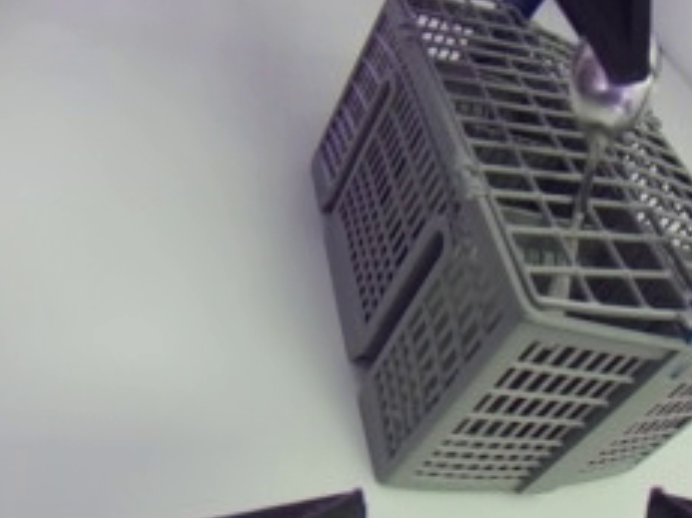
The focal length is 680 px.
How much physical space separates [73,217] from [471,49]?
0.200 meters

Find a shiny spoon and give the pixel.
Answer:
(615, 97)

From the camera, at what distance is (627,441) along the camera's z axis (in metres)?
0.259

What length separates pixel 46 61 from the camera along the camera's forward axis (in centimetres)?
38.4

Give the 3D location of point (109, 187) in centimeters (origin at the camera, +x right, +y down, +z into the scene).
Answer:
(-12.2, -3.8, 33.2)

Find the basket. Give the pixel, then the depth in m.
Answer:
[516,339], 0.195 m

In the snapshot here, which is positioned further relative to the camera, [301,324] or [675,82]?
[675,82]

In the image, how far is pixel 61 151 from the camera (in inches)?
13.28

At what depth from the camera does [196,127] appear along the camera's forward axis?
0.389m

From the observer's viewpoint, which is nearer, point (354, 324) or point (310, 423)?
point (310, 423)

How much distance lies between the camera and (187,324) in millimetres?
292

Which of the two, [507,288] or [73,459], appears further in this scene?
[73,459]

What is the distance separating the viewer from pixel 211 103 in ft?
1.346

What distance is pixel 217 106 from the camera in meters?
0.410

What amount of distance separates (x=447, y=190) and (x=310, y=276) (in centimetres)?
11.7

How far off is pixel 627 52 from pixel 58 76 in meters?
0.327

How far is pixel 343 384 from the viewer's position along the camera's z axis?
298 millimetres

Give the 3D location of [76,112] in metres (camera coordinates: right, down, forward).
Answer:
(-0.157, -0.084, 0.363)

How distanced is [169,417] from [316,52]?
328 millimetres
